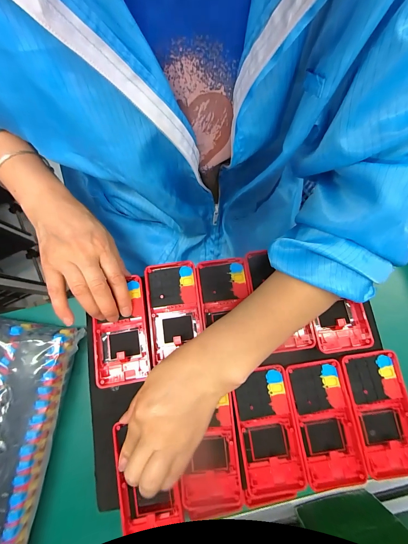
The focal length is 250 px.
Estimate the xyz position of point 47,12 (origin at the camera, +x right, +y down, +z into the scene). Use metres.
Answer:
(-0.081, -0.134, 0.128)

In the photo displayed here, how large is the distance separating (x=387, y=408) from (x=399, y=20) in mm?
338

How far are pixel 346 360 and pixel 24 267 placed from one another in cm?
126.9

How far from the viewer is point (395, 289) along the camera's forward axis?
0.370 metres

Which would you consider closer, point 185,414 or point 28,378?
point 185,414

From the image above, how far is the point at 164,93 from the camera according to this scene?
178 mm

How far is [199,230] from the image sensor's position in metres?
0.375

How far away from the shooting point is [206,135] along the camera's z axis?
221 millimetres

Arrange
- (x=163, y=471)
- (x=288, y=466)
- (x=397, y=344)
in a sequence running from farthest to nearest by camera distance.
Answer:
1. (x=397, y=344)
2. (x=288, y=466)
3. (x=163, y=471)

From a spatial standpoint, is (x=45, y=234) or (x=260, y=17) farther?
(x=45, y=234)

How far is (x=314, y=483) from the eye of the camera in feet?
0.842

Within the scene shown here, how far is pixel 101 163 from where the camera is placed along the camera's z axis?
24.0 cm

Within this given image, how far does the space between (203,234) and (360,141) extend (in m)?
0.235

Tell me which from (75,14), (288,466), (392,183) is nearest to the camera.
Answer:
(75,14)

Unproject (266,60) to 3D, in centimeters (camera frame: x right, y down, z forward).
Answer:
(3.7, -12.4, 14.7)

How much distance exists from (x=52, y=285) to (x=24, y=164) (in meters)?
0.156

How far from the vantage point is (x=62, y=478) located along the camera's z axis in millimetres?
326

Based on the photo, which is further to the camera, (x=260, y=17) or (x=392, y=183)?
(x=392, y=183)

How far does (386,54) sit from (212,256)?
303mm

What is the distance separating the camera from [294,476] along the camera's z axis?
0.862ft

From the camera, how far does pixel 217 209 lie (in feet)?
1.179

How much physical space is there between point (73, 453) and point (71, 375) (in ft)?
0.348

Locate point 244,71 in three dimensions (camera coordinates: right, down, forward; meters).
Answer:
(0.026, -0.130, 0.161)
